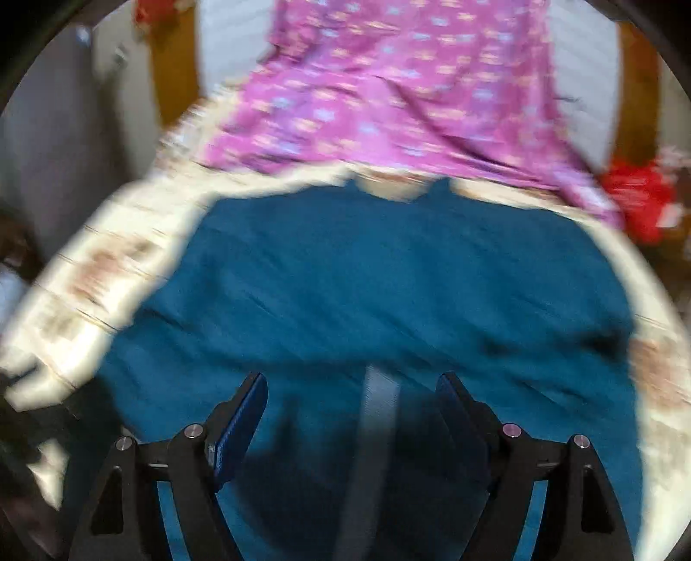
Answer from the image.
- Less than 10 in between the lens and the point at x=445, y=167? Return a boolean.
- false
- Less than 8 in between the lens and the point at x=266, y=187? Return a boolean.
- false
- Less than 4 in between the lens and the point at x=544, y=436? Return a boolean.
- false
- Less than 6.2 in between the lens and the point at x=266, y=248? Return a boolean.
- false
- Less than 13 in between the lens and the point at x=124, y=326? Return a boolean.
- true
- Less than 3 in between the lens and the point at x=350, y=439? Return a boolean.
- false
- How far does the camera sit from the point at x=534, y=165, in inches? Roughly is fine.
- The point at x=534, y=165 sits about 24 in away.
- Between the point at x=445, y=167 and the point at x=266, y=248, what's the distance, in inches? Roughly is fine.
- It's about 25 in.
